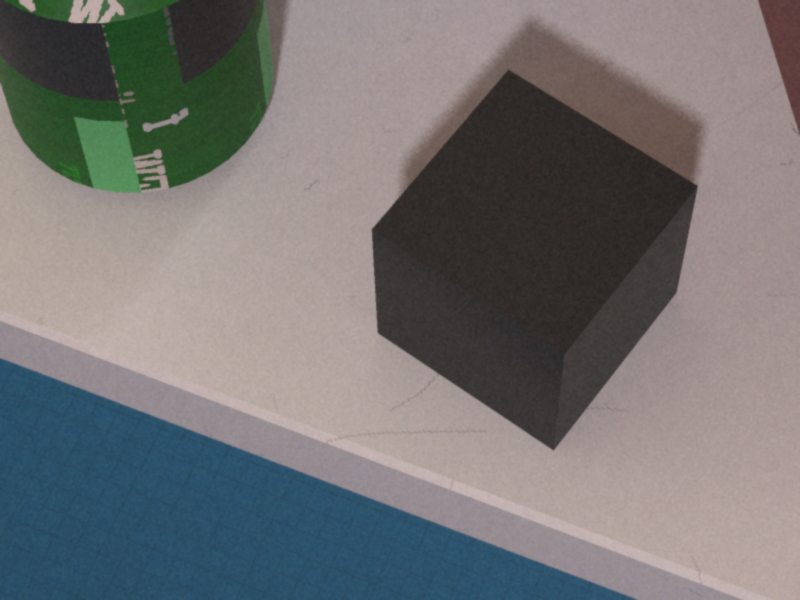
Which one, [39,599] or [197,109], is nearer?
[197,109]

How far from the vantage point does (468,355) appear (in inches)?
21.82

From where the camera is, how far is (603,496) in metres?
0.56

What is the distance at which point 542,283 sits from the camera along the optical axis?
526 millimetres

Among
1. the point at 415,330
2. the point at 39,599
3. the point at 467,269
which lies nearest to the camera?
the point at 467,269

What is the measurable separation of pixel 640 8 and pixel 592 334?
131 mm

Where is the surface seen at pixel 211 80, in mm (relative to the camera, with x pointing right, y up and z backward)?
(-46, 54, -563)

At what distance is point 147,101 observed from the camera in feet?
1.83

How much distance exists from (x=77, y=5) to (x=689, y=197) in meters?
0.15

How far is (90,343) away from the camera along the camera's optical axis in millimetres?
582

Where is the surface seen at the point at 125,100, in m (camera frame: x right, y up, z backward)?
(-0.067, 0.048, -0.555)

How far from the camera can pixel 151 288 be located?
1.932 ft

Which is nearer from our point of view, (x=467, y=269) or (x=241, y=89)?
(x=467, y=269)

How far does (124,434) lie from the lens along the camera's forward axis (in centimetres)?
160.6

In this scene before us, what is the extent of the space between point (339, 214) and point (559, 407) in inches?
3.54

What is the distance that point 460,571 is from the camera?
5.105 feet

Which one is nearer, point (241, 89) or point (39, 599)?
point (241, 89)

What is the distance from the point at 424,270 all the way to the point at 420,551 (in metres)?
1.05

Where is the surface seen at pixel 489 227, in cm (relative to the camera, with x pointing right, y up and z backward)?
(2.1, 1.7, -53.3)

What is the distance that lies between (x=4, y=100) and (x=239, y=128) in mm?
69

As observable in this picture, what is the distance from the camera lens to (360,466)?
57.5 cm

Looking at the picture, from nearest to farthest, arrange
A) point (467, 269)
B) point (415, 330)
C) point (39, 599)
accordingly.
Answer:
1. point (467, 269)
2. point (415, 330)
3. point (39, 599)

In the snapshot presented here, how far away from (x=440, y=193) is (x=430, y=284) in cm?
2.2
